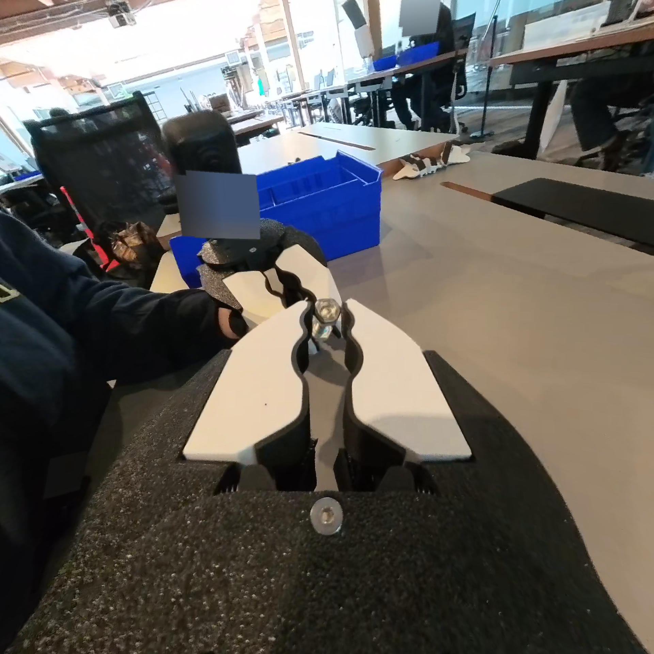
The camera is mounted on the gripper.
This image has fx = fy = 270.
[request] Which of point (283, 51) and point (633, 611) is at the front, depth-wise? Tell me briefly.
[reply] Point (633, 611), by the look of it.
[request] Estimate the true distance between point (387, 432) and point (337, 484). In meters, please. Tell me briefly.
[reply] Roughly 0.147 m.
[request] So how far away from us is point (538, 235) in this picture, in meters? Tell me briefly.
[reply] I'd estimate 0.347 m.
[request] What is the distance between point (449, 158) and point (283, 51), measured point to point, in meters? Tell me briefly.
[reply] 6.446 m
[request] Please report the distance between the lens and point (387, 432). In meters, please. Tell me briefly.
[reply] That's 0.067 m.
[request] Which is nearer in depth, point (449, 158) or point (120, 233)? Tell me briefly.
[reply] Point (449, 158) is in front.
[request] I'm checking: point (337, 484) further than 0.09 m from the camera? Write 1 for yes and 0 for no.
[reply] 1
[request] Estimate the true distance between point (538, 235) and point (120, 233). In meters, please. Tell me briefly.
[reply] About 1.212 m apart.
